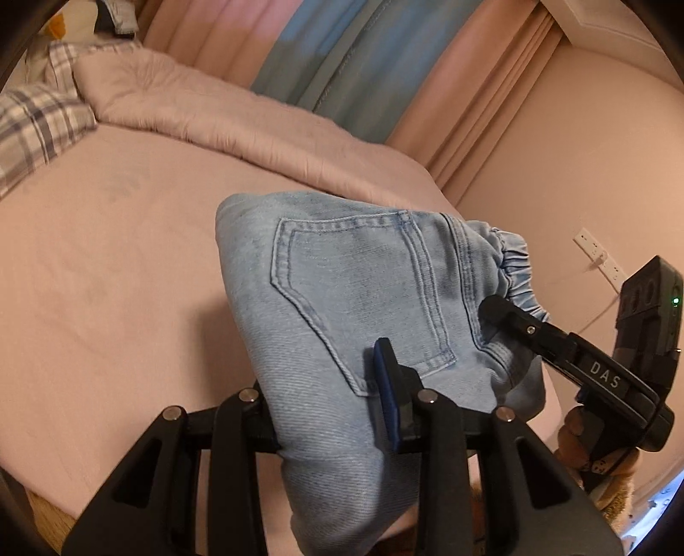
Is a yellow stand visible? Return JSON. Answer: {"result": false}
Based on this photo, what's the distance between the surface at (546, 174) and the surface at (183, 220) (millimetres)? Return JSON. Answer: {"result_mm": 1525}
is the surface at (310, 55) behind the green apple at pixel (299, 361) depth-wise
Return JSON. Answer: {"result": null}
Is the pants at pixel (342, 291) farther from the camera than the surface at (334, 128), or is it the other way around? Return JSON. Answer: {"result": "surface at (334, 128)"}
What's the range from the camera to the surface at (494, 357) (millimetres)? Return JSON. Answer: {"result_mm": 147}
